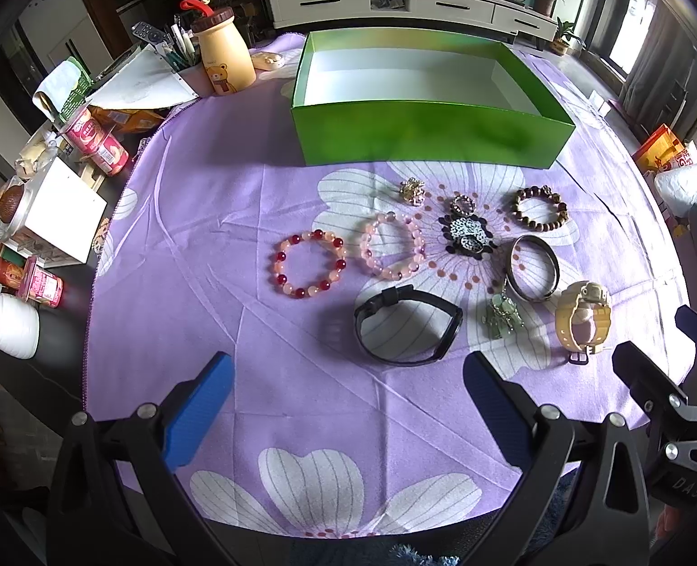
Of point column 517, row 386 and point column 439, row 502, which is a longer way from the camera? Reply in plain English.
Point column 439, row 502 is more distant.
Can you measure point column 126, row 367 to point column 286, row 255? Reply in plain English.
About 7.8 in apart.
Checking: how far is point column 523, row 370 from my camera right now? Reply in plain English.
Point column 523, row 370 sits about 7.1 in away.
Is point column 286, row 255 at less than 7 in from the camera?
no
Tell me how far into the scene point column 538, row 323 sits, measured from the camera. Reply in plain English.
It's 7.5 in away.
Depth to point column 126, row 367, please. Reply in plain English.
Looks like 7.7 in.
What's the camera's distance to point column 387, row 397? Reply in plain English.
It's about 7.2 in away.
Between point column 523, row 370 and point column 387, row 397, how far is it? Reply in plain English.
Somewhere around 4.3 in.
